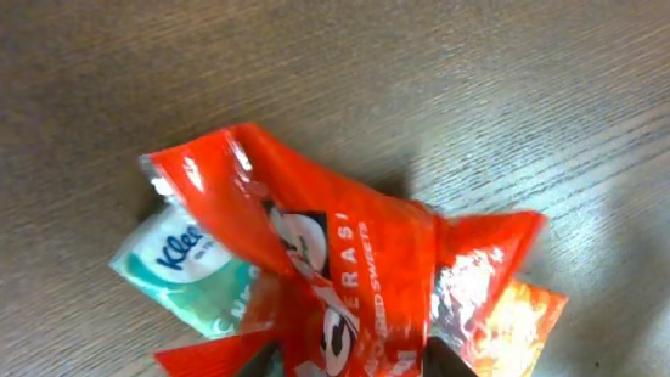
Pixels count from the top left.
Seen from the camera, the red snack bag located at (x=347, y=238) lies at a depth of 11 cm.
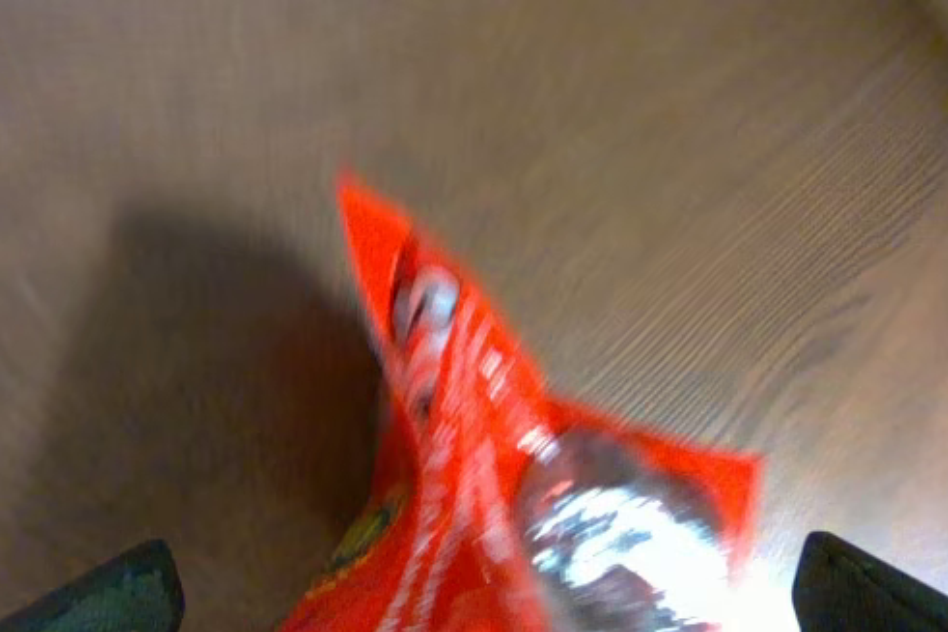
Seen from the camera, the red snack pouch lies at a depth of 14 cm.
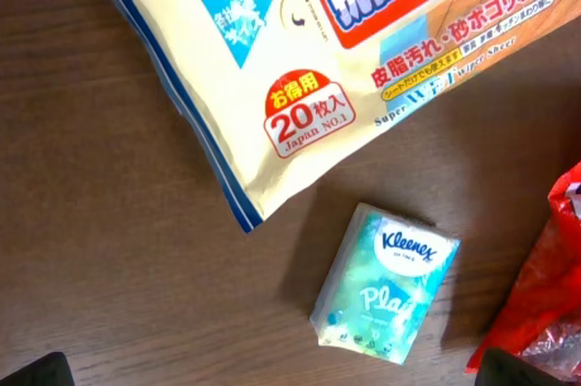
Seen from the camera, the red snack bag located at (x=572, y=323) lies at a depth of 20 cm.
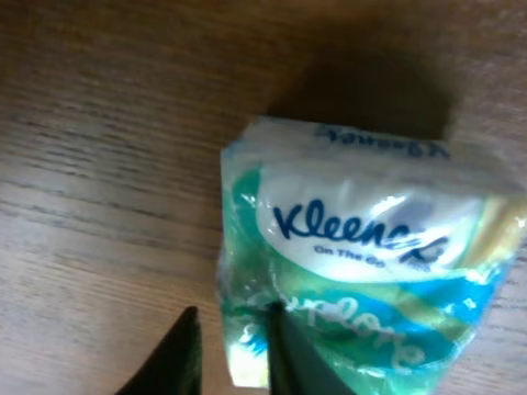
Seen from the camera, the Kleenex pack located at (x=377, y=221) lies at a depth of 7 cm.
